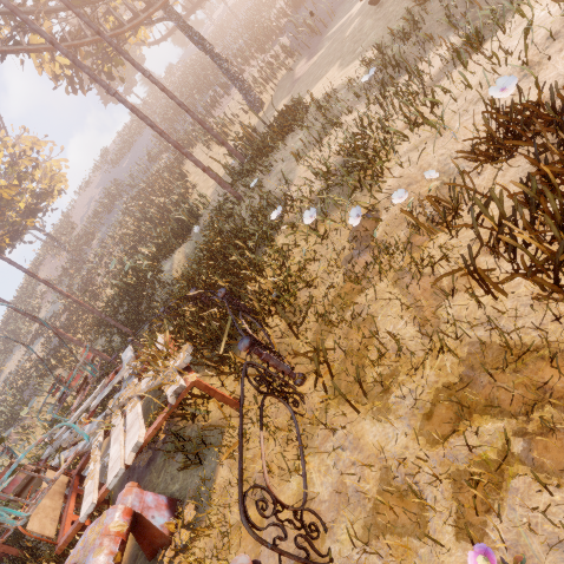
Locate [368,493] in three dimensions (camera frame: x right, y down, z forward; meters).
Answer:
(0.57, 1.39, 2.41)

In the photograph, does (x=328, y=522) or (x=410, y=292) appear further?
(x=410, y=292)

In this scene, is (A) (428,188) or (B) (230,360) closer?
(A) (428,188)

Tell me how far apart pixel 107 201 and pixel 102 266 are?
13.8m

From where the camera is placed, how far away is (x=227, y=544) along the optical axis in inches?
127

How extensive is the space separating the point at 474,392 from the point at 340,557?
134 cm

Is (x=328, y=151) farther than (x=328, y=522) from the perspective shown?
Yes

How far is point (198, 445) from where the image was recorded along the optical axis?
4.46 meters

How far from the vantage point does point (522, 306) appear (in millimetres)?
2385

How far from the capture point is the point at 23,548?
7.76 metres

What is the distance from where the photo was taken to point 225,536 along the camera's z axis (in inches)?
124

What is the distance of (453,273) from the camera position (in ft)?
9.41

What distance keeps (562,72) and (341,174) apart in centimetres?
314

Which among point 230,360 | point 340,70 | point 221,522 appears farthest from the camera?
point 340,70

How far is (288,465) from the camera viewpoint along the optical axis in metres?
3.23

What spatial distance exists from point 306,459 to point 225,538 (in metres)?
1.08

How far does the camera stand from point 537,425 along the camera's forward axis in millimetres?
1886

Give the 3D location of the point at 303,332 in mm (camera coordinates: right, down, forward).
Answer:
(273, 615, 4552)

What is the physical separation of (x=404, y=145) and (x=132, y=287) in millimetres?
14653

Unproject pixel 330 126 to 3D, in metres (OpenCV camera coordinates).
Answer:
(1.01, -3.14, 7.79)

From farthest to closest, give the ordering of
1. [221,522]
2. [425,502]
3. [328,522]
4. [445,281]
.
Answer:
[221,522], [445,281], [328,522], [425,502]

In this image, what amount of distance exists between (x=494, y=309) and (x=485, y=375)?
49 cm

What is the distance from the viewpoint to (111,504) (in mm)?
5581
